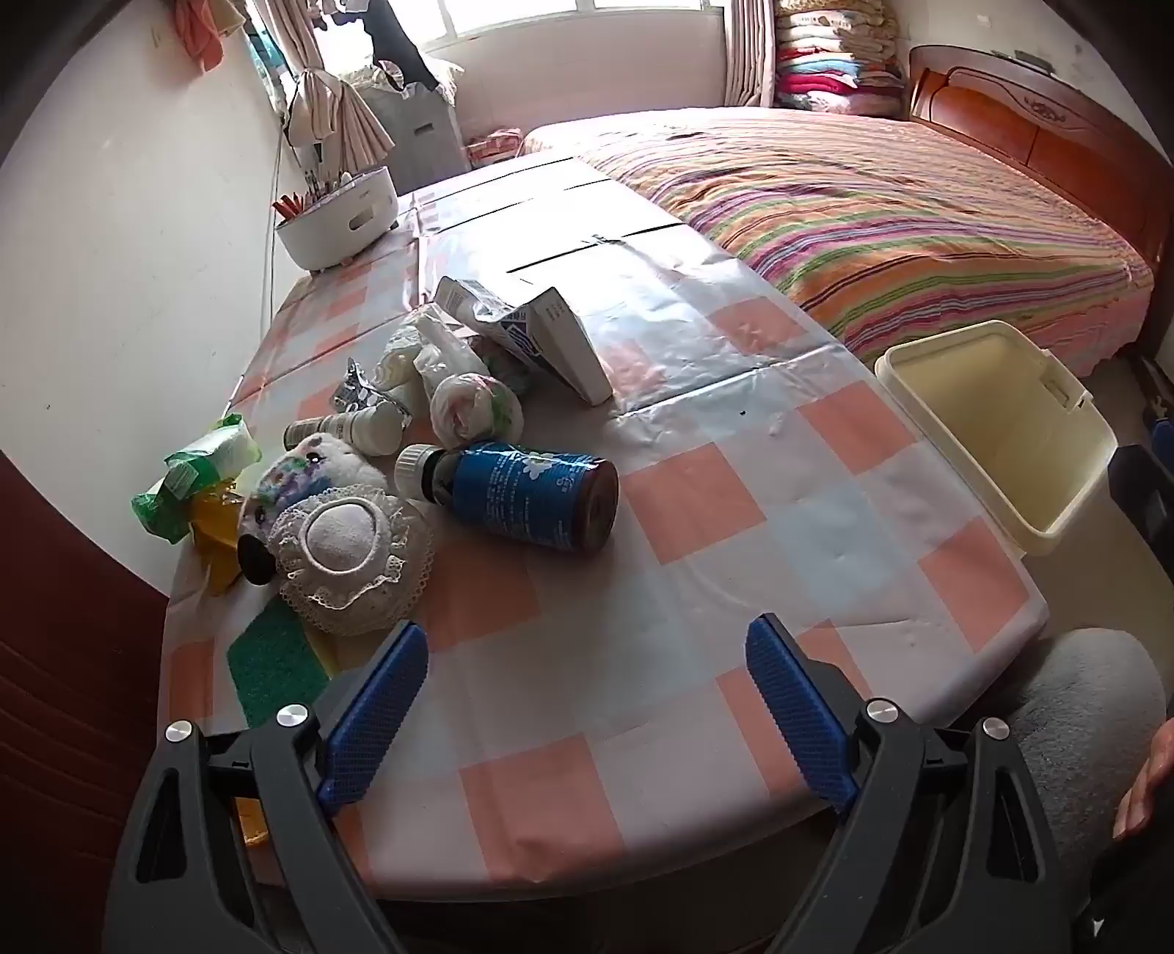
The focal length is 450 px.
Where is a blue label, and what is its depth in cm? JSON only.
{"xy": [525, 496], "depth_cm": 18.7}
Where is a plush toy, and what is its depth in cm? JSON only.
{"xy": [331, 529], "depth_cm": 19.2}
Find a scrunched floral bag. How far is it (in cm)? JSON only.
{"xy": [478, 412], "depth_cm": 21.0}
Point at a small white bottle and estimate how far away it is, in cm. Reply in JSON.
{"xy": [353, 430], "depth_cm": 25.5}
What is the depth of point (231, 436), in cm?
24.4
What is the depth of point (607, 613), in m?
0.192
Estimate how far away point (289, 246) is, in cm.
52.5
